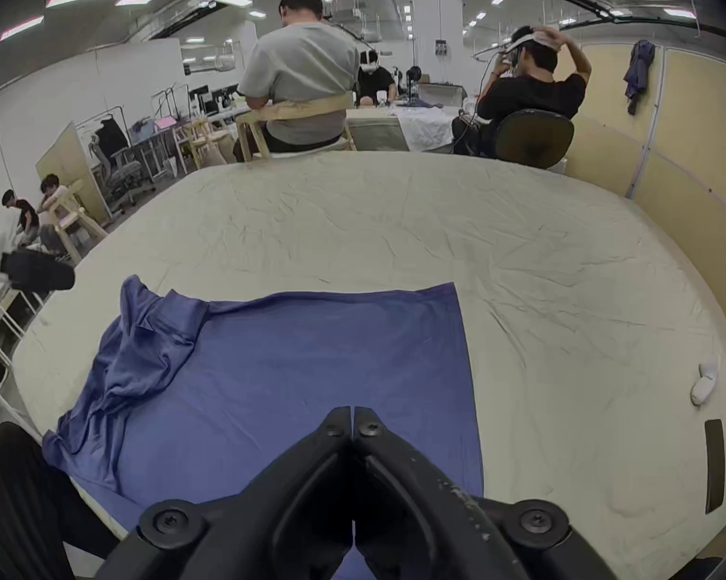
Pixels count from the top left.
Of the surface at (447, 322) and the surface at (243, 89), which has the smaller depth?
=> surface at (447, 322)
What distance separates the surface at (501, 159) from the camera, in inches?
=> 43.6
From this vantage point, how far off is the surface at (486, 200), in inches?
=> 22.2
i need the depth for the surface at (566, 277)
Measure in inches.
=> 14.2
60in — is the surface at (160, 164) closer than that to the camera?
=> no
